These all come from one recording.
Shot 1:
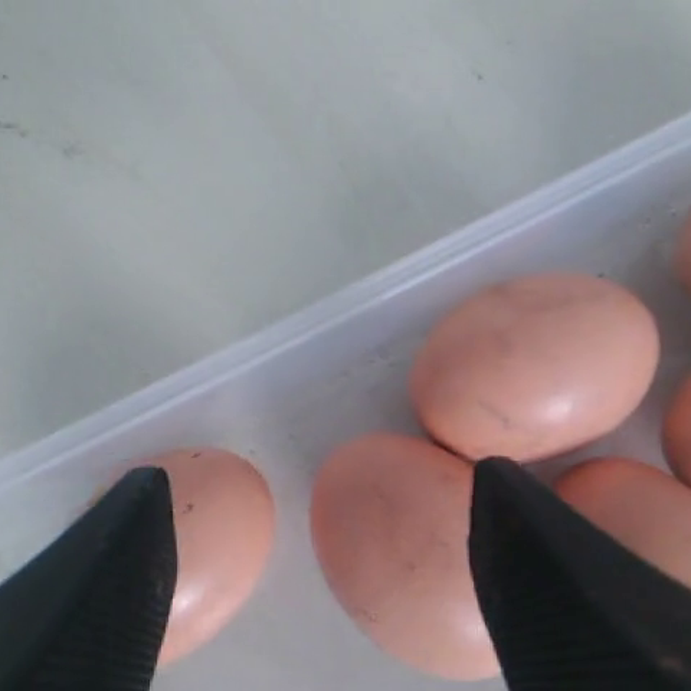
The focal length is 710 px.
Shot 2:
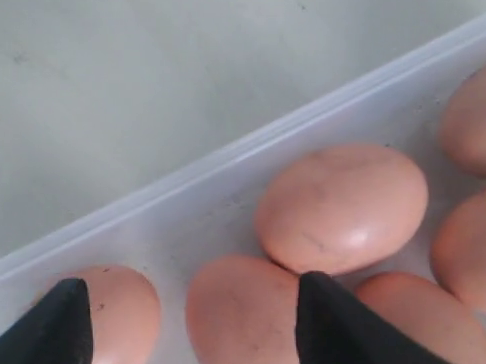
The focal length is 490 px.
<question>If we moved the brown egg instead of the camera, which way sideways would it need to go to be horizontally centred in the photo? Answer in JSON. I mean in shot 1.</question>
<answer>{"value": "left"}</answer>
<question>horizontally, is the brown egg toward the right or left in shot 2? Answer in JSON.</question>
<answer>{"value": "right"}</answer>
